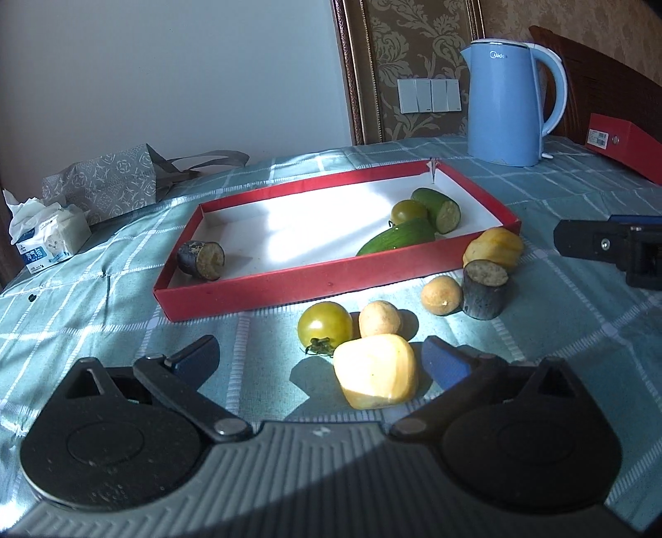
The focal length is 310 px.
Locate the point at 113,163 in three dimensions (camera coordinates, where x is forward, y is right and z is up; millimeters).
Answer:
(464, -392, 187)

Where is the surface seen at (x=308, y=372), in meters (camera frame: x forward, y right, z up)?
(0.181, -0.008, -0.067)

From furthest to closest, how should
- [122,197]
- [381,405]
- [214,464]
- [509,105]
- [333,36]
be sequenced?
[333,36] > [122,197] > [509,105] > [381,405] > [214,464]

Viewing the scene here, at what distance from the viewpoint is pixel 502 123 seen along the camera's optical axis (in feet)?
1.400

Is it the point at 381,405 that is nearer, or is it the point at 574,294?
the point at 381,405

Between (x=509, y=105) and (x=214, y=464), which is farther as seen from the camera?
(x=509, y=105)

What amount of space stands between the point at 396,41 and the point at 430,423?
0.793 meters

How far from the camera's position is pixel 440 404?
6.8cm

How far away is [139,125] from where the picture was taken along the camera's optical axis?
26.87 inches

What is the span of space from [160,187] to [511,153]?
0.649m

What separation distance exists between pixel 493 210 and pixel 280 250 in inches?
8.54

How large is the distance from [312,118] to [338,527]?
2.650 feet

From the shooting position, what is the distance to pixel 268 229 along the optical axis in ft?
1.123

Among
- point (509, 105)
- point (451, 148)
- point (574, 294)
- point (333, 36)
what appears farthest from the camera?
point (333, 36)

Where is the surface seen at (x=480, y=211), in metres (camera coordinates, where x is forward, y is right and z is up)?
(0.289, 0.167, 0.054)

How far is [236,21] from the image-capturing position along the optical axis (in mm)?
577

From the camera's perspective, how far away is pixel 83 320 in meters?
0.252

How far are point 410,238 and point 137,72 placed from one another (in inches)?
33.05

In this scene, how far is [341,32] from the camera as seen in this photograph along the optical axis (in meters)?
0.560

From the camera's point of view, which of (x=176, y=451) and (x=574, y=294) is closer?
(x=176, y=451)

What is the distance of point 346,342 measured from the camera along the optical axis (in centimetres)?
17.1

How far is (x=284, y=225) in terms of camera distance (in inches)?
13.55

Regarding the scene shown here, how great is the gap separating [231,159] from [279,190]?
304 mm
